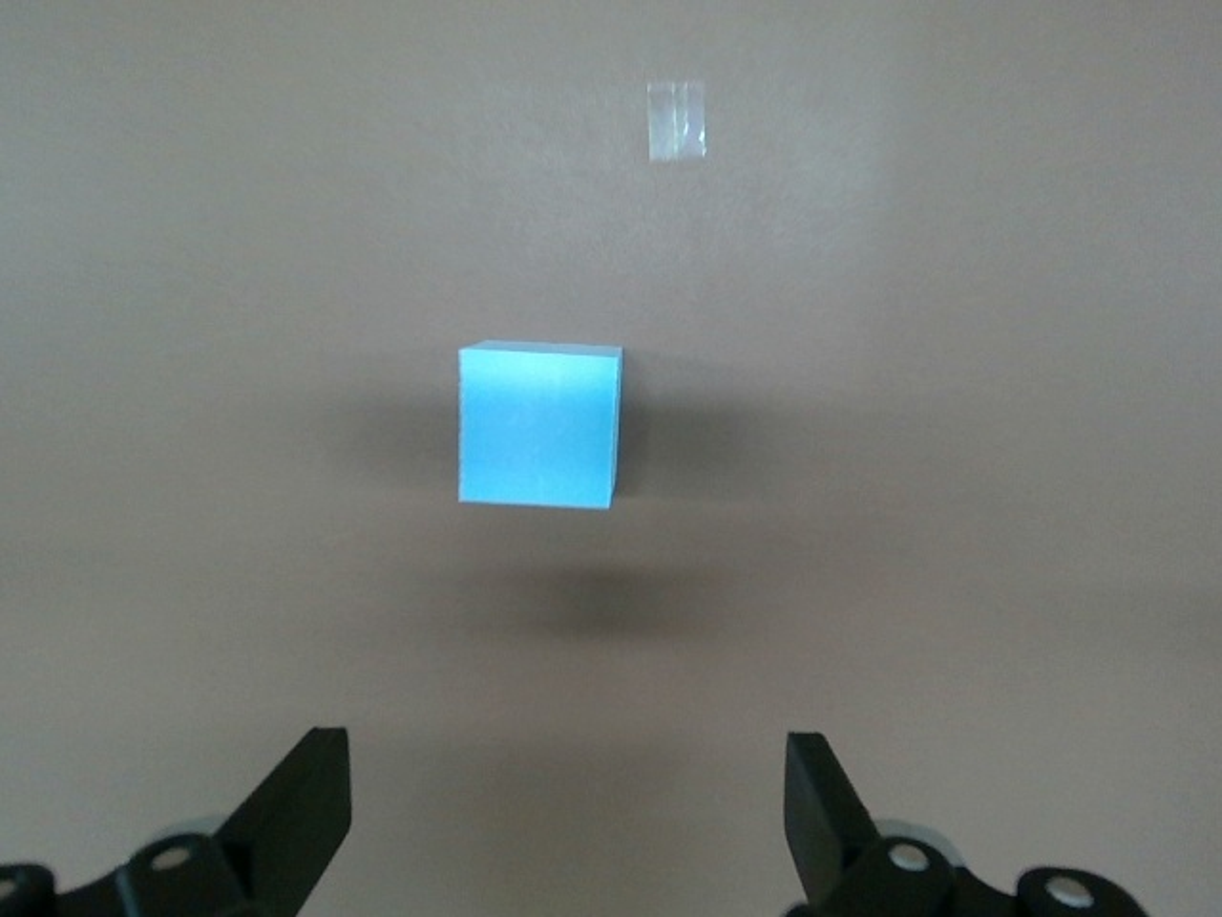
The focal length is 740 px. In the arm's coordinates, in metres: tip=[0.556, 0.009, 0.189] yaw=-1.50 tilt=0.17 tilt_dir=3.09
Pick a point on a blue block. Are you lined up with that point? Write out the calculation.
Blue block: at (537, 402)
Where the gripper would land: (603, 493)
Gap right in the image: about -0.021 m
Gap up in the image: about 0.054 m
Image right, in the arm's axes = (cos(yaw), sin(yaw)) = (cos(-1.50), sin(-1.50)) = (0.071, -0.997)
Image up, in the arm's axes = (-sin(yaw), cos(yaw)) = (0.997, 0.071)
Move = gap right * image right + gap up * image up = -0.021 * (0.071, -0.997) + 0.054 * (0.997, 0.071) = (0.052, 0.025) m
Target = tip + move = (0.556, 0.009) + (0.052, 0.025) = (0.608, 0.034) m
Distance to move = sqrt(0.052^2 + 0.025^2) = 0.058 m
Lined up (within 0.02 m)? 0.058 >= 0.02, so no
